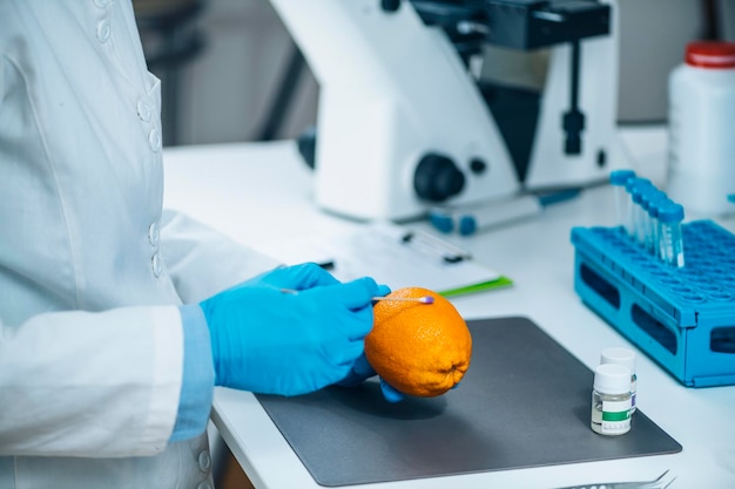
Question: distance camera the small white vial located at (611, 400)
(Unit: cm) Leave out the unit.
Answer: 120.3

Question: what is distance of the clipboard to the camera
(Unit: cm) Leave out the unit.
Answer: 161.0

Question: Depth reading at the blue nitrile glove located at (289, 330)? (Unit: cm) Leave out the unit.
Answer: 115.9

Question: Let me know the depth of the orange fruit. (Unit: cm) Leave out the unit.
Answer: 120.7

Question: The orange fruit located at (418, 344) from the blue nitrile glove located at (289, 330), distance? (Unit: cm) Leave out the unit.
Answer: 10.4

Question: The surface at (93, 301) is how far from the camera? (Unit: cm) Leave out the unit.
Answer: 118.5

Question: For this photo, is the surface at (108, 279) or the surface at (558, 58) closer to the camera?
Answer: surface at (108, 279)

